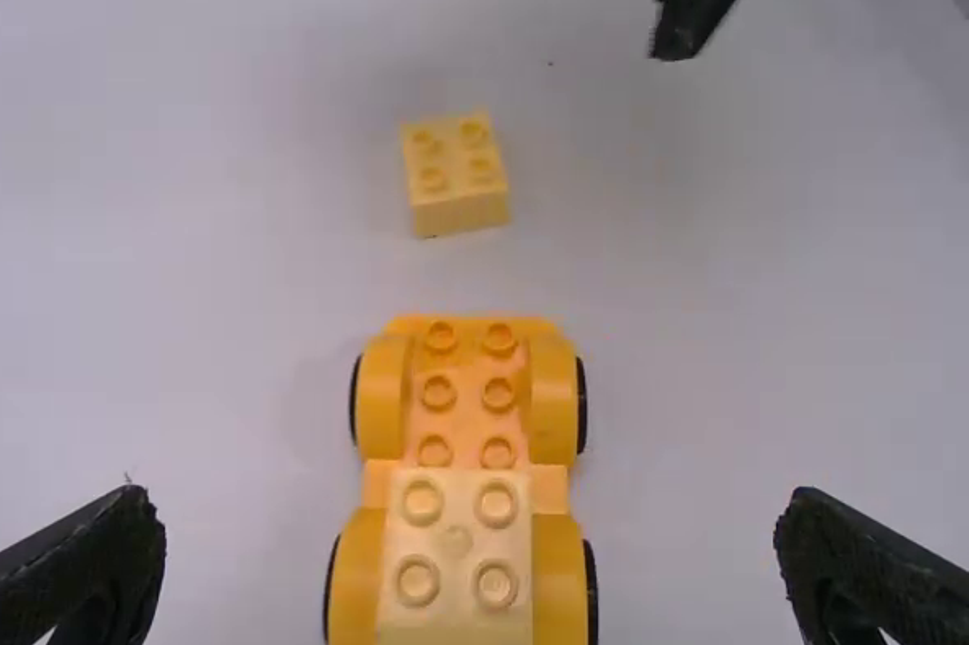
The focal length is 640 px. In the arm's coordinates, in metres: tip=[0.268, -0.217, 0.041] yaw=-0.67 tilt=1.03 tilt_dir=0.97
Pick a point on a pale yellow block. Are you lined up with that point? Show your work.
Pale yellow block: at (455, 606)
Spot straight below the gripper: (485, 572)
Error right in the image ≈ -0.006 m
Error up in the image ≈ -0.006 m
Image right, in the arm's axes = (cos(yaw), sin(yaw)) = (cos(-0.67), sin(-0.67)) = (0.784, -0.621)
Image up, in the arm's axes = (-sin(yaw), cos(yaw)) = (0.621, 0.784)
Move = error right × image right + error up × image up = -0.006 × (0.784, -0.621) + (-0.006) × (0.621, 0.784) = (-0.008, -0.001) m
New position = tip + move = (0.268, -0.217) + (-0.008, -0.001) = (0.260, -0.218) m
Length of the move = √((-0.008)² + (-0.001)²) = 0.008 m
Lined up (within 0.02 m)? 0.008 < 0.02, so yes
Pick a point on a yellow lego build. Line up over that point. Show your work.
Yellow lego build: at (455, 169)
Spot straight below the gripper: (485, 572)
Error right in the image ≈ -0.008 m
Error up in the image ≈ 0.126 m
Image right, in the arm's axes = (cos(yaw), sin(yaw)) = (cos(-0.67), sin(-0.67)) = (0.784, -0.621)
Image up, in the arm's axes = (-sin(yaw), cos(yaw)) = (0.621, 0.784)
Move = error right × image right + error up × image up = -0.008 × (0.784, -0.621) + 0.126 × (0.621, 0.784) = (0.072, 0.104) m
New position = tip + move = (0.268, -0.217) + (0.072, 0.104) = (0.340, -0.113) m
Length of the move = √(0.072² + 0.104²) = 0.126 m
Lined up before moving (within 0.02 m)? 0.126 ≥ 0.02, so no
